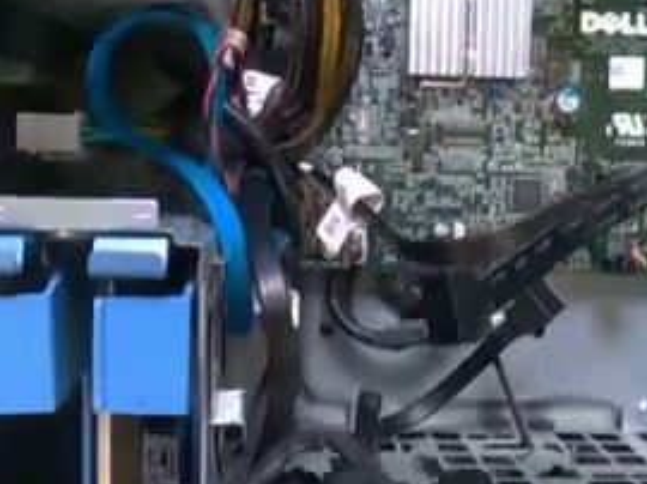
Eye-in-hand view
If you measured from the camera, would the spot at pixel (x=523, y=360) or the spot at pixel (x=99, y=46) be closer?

the spot at pixel (x=99, y=46)

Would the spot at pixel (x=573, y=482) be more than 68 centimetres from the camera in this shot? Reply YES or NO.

NO

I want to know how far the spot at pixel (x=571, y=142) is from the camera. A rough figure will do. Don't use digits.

thirty-five centimetres

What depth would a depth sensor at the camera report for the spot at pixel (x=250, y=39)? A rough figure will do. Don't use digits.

thirty-four centimetres

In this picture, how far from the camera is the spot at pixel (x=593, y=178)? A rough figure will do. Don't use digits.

thirty-five centimetres

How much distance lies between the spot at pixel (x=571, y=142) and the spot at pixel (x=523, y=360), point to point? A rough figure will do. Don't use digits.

nine centimetres

